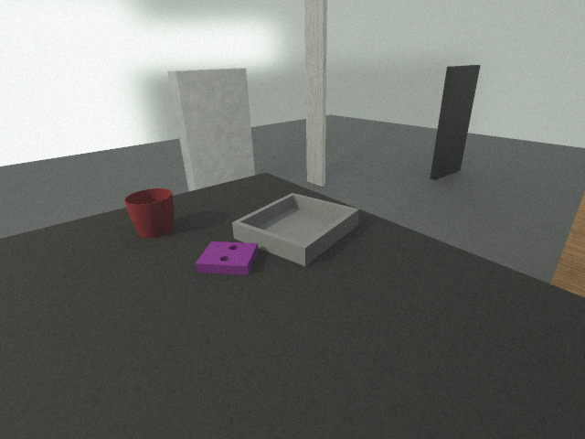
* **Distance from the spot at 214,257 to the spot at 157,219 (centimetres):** 12.5
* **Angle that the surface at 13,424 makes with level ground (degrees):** 0
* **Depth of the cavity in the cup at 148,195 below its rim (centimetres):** 5.3
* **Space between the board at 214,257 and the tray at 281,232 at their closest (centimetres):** 0.7
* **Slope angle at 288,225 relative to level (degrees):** 0
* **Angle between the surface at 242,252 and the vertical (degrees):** 89
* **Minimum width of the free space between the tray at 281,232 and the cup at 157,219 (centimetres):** 9.8
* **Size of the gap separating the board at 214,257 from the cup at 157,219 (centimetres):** 8.9
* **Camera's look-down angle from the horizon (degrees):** 25
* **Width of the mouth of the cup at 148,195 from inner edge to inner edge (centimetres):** 6.3
